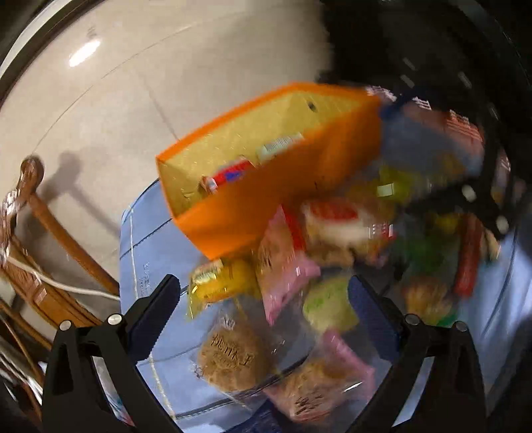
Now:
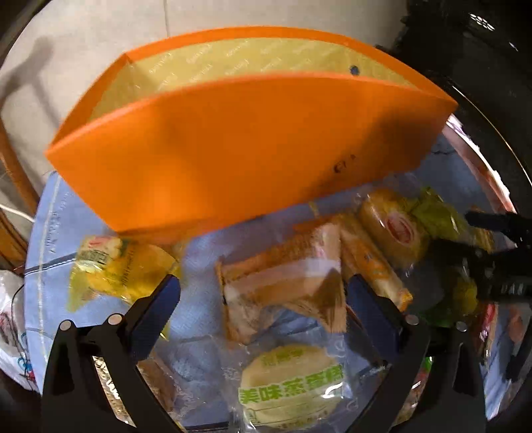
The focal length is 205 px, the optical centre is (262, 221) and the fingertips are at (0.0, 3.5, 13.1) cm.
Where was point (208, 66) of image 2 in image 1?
[216, 149]
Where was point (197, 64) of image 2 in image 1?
[208, 150]
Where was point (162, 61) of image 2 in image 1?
[185, 156]
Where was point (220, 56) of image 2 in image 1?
[221, 139]
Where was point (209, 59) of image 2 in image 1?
[215, 144]
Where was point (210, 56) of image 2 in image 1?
[214, 141]
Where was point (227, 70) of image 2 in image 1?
[229, 146]
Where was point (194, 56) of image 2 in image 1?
[204, 145]
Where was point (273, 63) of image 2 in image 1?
[255, 128]
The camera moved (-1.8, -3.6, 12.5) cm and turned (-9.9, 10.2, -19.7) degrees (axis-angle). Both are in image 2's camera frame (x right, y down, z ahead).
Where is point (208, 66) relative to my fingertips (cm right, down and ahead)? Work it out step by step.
Match in image 1: (216, 149)
Lens distortion: too large to triangulate
Depth by eye ≈ 19.8 cm
Right of the camera ≈ -6.8 cm
Down from the camera ≈ -19.6 cm
From the fingertips = (right, down, depth) - fingertips = (-6.8, -19.6, 19.8) - (0.0, 3.5, 13.1) = (-6.8, -23.1, 6.7) cm
If I closed now, would that point be between the fingertips? no
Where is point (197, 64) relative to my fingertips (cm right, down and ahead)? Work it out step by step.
Match in image 1: (208, 150)
Lens distortion: too large to triangulate
Depth by eye ≈ 18.9 cm
Right of the camera ≈ -8.0 cm
Down from the camera ≈ -19.4 cm
From the fingertips = (right, down, depth) - fingertips = (-8.0, -19.4, 18.9) - (0.0, 3.5, 13.1) = (-8.0, -22.9, 5.8) cm
If I closed now, would that point be between the fingertips? no
